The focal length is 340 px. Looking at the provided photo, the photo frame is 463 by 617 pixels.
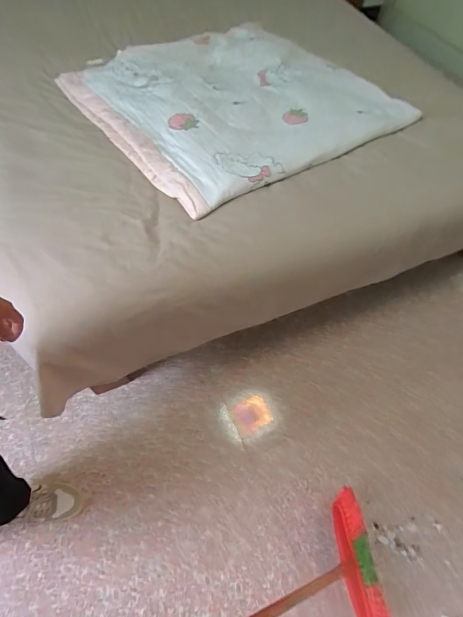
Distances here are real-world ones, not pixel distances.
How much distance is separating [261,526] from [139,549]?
1.128 ft

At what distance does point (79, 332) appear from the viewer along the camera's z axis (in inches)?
29.40

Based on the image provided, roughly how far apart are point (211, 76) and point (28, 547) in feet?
4.792

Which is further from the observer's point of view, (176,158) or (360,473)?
(360,473)

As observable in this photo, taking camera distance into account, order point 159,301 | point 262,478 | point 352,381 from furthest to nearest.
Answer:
1. point 352,381
2. point 262,478
3. point 159,301

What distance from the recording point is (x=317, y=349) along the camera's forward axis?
125.3 centimetres

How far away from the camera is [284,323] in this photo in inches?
50.87

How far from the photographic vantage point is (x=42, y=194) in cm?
82.4

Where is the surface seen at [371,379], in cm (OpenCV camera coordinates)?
(50.6, 25.7, 121.1)

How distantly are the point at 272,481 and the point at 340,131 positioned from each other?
3.652 feet

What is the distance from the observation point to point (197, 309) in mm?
784

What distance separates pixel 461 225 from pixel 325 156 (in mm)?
466

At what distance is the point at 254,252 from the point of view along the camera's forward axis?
841 millimetres

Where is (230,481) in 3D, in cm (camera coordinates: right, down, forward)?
(-0.2, 52.1, 101.0)

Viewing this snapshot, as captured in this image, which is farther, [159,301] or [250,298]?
[250,298]

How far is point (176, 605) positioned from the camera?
0.865 metres

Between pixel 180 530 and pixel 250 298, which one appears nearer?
pixel 250 298

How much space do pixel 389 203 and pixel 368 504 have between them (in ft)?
2.906

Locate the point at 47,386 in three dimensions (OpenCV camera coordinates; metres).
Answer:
(-0.397, 0.169, 0.725)

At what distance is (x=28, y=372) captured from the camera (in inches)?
44.17

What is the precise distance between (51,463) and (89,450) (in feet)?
0.366

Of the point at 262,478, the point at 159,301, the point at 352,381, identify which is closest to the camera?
the point at 159,301

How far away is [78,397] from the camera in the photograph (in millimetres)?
1090
